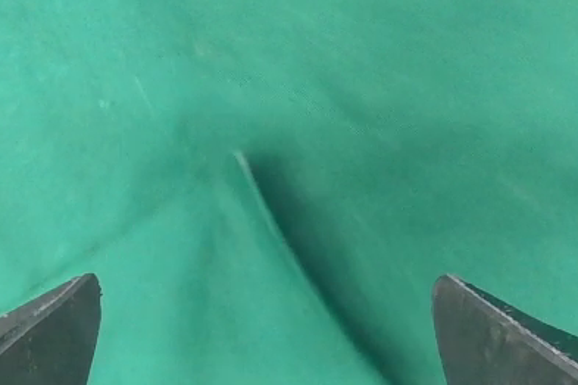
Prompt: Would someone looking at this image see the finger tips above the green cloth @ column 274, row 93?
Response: no

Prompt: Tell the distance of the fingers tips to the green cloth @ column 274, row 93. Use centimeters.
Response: 8.0 centimetres

